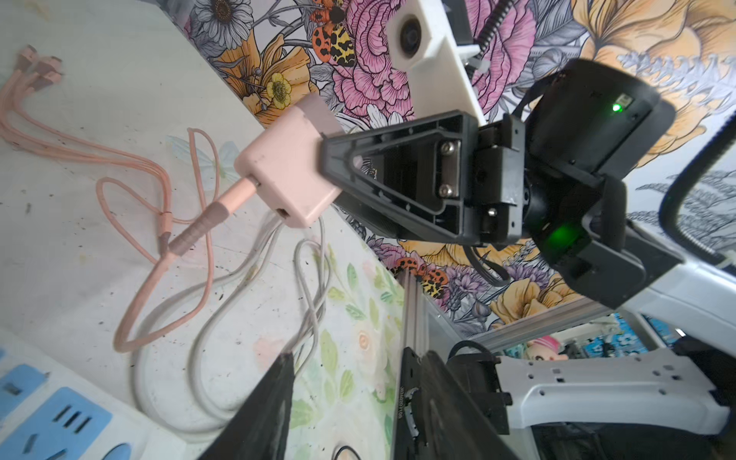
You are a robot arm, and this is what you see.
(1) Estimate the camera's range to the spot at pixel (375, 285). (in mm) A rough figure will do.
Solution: about 519 mm
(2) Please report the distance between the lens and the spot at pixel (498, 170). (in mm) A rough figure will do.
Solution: about 132 mm
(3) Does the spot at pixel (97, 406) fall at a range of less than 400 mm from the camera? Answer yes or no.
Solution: yes
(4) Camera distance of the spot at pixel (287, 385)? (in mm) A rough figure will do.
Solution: about 84 mm
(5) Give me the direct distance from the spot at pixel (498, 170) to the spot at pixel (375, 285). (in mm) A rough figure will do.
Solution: about 415 mm
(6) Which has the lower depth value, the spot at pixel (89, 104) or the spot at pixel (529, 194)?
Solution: the spot at pixel (529, 194)
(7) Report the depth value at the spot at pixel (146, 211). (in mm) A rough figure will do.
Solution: about 270 mm
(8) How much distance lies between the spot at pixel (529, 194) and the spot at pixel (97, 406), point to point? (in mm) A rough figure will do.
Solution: about 317 mm
